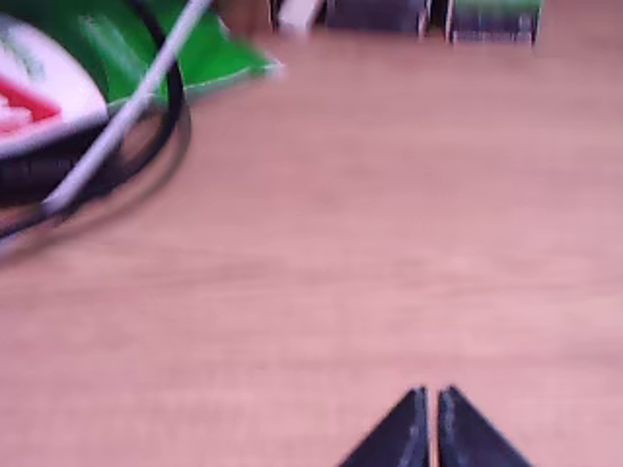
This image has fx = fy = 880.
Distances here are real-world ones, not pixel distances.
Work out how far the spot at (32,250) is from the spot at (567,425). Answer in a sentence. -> Going straight from the spot at (32,250) to the spot at (567,425) covers 198mm.
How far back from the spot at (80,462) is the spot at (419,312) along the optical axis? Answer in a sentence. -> The depth of the spot at (419,312) exceeds that of the spot at (80,462) by 40mm.
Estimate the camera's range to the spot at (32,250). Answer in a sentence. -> Looking through the camera, the spot at (32,250) is about 331mm away.
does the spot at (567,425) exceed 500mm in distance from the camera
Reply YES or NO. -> NO.
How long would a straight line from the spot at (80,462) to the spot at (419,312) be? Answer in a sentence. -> The Euclidean distance from the spot at (80,462) to the spot at (419,312) measures 115mm.
